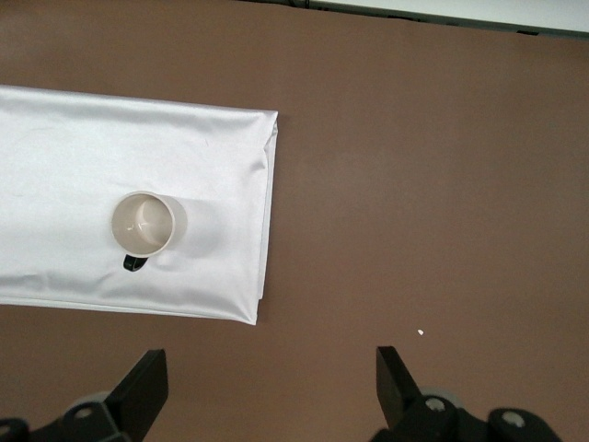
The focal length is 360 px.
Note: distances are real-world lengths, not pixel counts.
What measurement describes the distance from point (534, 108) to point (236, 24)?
521 mm

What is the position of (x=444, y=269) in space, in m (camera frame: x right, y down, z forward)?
(0.253, 0.080, 0.609)

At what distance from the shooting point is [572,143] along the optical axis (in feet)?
1.99

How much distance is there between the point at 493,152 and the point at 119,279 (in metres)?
0.66

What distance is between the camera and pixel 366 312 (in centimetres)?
60.8

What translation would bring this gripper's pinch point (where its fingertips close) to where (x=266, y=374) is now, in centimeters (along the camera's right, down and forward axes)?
(-4.1, 20.0, 44.4)

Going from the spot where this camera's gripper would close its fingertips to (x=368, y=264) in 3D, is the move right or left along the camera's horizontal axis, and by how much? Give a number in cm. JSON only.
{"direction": "right", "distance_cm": 13.3}

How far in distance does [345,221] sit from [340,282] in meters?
0.10

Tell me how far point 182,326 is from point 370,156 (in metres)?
0.43

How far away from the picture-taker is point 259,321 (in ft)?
1.98

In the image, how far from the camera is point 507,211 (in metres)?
0.61

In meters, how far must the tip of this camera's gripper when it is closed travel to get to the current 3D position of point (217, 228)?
0.44

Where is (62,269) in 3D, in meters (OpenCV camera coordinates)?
(-0.386, 0.077, 0.580)

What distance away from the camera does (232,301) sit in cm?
58.6

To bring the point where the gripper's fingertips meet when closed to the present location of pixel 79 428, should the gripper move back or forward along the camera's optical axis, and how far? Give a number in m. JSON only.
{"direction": "back", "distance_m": 0.068}

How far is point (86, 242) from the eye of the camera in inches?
22.95

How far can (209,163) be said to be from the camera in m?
0.58

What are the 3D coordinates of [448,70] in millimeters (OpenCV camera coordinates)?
(255, -255, 593)

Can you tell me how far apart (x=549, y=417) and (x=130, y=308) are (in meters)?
0.75

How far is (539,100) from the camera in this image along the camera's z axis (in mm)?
601

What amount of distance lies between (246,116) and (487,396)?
0.64 m

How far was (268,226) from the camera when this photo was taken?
0.59 meters
